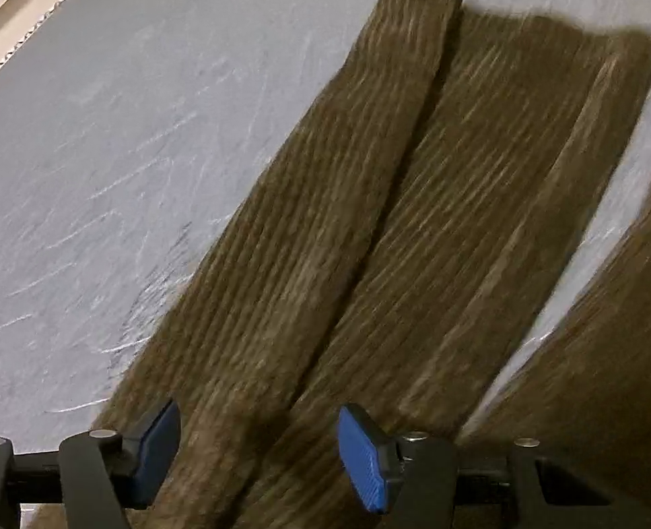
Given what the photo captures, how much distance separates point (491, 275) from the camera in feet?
0.64

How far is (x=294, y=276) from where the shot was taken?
8.81 inches

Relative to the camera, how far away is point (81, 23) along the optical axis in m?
0.82

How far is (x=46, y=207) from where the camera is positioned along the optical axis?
46.7 centimetres

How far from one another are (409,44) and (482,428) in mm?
210

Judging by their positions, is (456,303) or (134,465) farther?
(456,303)

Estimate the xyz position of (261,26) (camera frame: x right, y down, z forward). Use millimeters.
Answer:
(-58, -239, 462)

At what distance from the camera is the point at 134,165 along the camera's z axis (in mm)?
423

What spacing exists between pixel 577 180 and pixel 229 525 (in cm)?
20.6

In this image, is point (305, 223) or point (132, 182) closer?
point (305, 223)

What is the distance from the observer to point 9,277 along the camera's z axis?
1.416ft

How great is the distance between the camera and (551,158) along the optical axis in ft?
0.70

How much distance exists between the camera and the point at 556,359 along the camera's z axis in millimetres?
165

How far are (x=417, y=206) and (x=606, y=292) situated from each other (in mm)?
96

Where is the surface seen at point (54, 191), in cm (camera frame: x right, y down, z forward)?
(-28.6, -8.3, 47.8)

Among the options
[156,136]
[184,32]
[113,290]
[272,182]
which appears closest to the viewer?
[272,182]

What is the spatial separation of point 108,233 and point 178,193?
73 mm

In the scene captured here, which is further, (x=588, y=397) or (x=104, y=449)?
(x=588, y=397)

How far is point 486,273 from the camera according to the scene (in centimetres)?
19.8

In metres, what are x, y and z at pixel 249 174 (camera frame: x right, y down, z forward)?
(-0.052, -0.063, 0.344)

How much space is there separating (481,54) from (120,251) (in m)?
0.29

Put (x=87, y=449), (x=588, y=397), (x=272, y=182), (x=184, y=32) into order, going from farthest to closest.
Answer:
(x=184, y=32)
(x=272, y=182)
(x=588, y=397)
(x=87, y=449)

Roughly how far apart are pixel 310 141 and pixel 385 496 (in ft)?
0.65
